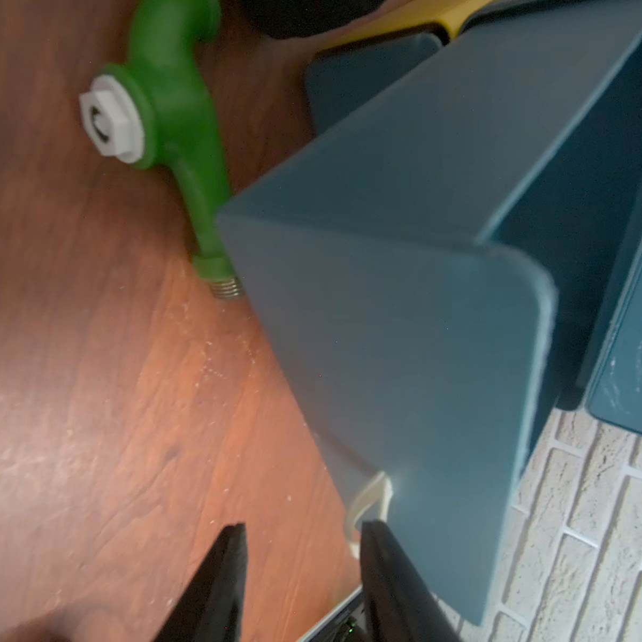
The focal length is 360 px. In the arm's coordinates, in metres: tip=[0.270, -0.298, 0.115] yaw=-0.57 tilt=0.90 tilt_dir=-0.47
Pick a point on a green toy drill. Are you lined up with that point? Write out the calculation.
Green toy drill: at (180, 128)
Going straight down, the gripper lands at: (122, 397)
Offset right in the image ≈ 0.028 m
Offset up in the image ≈ 0.096 m
Image right, in the arm's axes = (cos(yaw), sin(yaw)) = (cos(-0.57), sin(-0.57)) = (0.842, -0.540)
Image up, in the arm's axes = (-sin(yaw), cos(yaw)) = (0.540, 0.842)
Move = offset right · image right + offset up · image up = 0.028 · (0.842, -0.540) + 0.096 · (0.540, 0.842) = (0.075, 0.066) m
New position = tip + move = (0.270, -0.298) + (0.075, 0.066) = (0.345, -0.232) m
Distance to move = √(0.075² + 0.066²) = 0.100 m
Lined up (within 0.02 m)? 0.100 ≥ 0.02, so no
